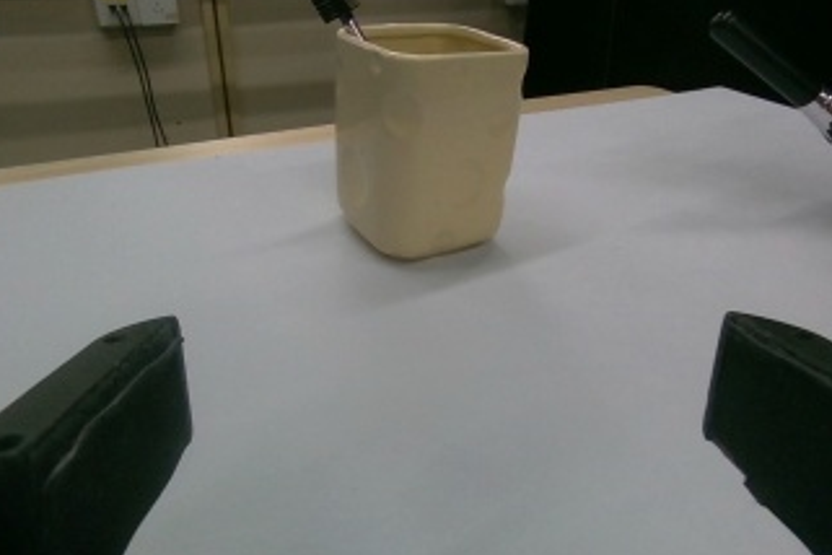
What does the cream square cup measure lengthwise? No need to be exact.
134 mm
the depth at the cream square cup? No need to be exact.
268 mm
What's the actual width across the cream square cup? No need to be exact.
94 mm
